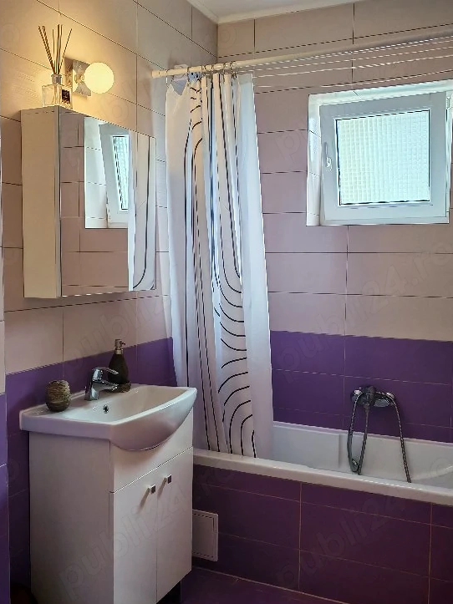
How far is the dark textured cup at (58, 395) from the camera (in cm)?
220.5
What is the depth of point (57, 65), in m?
2.010
